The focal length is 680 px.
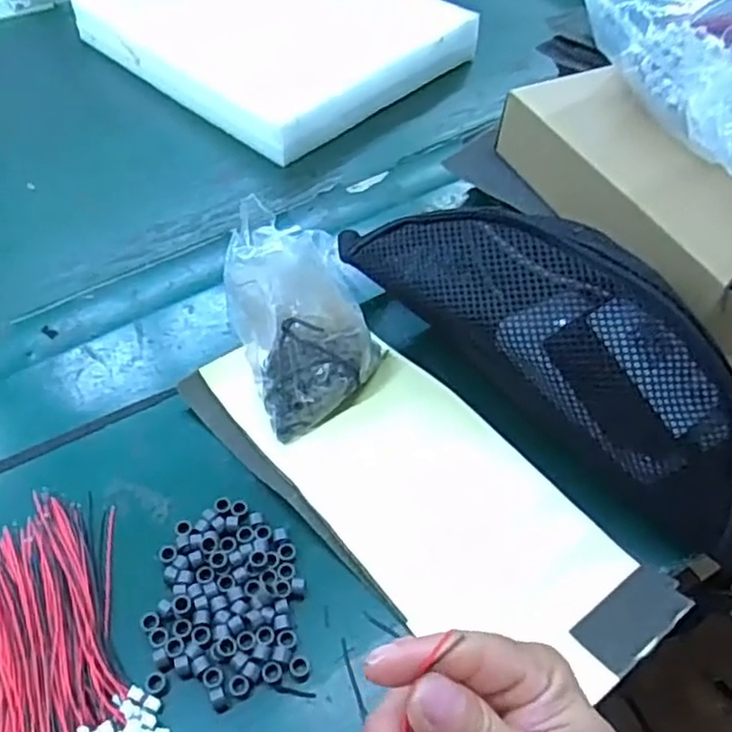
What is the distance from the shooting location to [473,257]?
0.446m

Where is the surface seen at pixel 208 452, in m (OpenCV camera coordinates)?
(-0.102, 0.056, 0.425)

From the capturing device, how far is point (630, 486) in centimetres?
41.2

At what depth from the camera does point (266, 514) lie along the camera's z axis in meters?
0.392

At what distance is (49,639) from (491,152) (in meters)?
0.465

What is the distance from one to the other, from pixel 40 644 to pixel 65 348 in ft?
0.717

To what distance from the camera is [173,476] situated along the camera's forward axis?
0.414m

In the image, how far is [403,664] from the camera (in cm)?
21.8

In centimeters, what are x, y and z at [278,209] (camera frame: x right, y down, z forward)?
(-7.6, -13.2, 57.4)

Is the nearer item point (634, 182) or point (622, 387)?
point (622, 387)

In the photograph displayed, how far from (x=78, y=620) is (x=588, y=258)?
1.122 ft

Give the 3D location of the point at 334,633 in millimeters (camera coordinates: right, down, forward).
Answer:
(-18, 143, 356)

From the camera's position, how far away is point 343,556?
1.243ft

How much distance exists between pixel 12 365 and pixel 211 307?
0.148 m

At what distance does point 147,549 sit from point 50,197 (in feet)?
1.232

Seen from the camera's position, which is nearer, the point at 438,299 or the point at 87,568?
the point at 87,568

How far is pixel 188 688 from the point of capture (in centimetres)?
33.1

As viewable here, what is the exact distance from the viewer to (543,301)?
1.405 ft

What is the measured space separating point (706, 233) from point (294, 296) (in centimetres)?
24.7

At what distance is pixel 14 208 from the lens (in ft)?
1.922

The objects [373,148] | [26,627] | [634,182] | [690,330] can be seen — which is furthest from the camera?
[373,148]

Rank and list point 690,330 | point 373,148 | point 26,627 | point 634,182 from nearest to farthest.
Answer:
point 26,627 < point 690,330 < point 634,182 < point 373,148

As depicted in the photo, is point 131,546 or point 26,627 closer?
point 26,627
